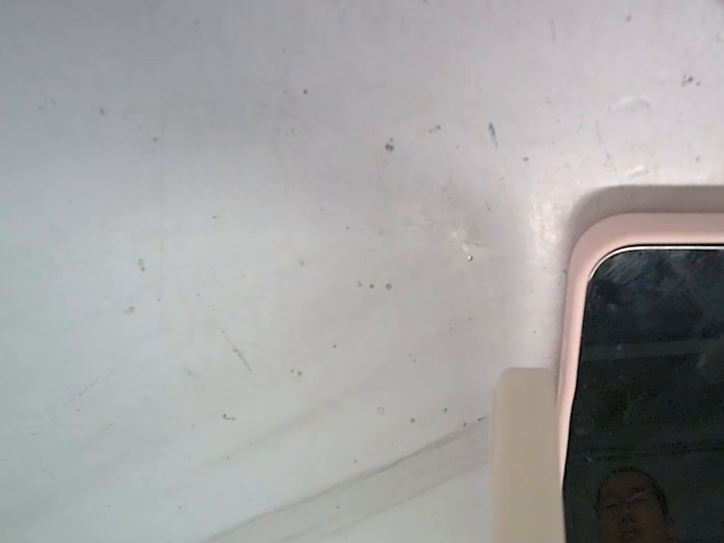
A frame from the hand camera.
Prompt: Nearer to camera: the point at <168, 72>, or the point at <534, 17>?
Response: the point at <534, 17>

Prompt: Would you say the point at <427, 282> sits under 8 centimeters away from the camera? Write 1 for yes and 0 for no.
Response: 0

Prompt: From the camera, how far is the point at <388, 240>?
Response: approx. 13.3 centimeters

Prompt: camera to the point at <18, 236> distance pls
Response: approx. 14.9 centimeters

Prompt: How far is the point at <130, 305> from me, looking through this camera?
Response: approx. 15.6 centimeters

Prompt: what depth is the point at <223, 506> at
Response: approx. 20.1 centimeters

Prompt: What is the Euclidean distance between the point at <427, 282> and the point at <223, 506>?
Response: approx. 11.6 centimeters

